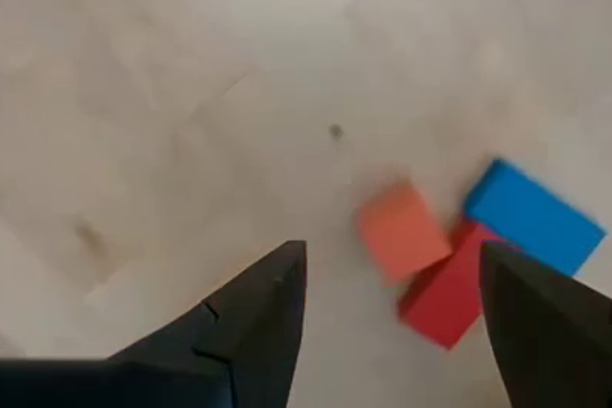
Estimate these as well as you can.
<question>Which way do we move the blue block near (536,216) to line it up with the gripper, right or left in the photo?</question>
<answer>left</answer>
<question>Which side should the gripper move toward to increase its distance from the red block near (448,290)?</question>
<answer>left</answer>
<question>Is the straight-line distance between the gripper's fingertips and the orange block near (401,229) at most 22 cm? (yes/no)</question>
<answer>yes</answer>
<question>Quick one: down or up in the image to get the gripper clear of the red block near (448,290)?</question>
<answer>up</answer>
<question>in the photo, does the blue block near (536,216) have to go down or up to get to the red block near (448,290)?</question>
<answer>down</answer>
